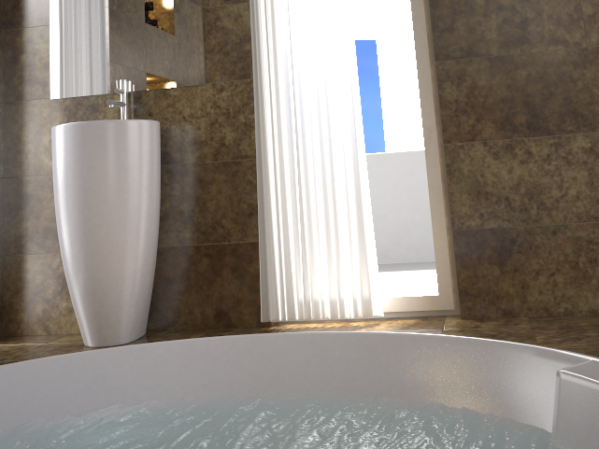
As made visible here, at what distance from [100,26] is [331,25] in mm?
1120

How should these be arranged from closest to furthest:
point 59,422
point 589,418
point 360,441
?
point 589,418
point 360,441
point 59,422

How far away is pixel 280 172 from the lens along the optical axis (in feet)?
11.7

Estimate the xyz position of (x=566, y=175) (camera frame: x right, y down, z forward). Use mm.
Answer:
(1100, -201, 3368)

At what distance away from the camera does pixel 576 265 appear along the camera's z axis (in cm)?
339

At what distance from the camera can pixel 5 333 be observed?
3.94 meters

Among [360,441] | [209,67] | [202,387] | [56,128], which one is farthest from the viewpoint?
[209,67]

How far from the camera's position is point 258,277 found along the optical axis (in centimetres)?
367

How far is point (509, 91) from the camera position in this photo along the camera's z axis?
133 inches

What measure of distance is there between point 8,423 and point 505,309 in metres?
2.06

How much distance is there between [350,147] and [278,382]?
1.50m

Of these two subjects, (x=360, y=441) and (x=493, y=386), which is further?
(x=493, y=386)

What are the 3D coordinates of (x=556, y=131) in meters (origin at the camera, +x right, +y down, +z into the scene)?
(1.07, -0.38, 3.36)

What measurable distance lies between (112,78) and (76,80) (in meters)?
0.19

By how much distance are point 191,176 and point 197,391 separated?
5.38 ft

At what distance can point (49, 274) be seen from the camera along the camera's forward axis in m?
3.88

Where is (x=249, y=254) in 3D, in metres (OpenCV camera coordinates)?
(-0.22, 0.12, 3.67)

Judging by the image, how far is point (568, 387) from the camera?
1.64m

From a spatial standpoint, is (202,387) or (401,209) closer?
(202,387)

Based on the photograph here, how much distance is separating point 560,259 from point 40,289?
7.53 feet

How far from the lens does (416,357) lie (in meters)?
2.09

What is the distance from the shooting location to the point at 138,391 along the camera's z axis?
7.21 feet

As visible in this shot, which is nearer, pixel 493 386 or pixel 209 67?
pixel 493 386
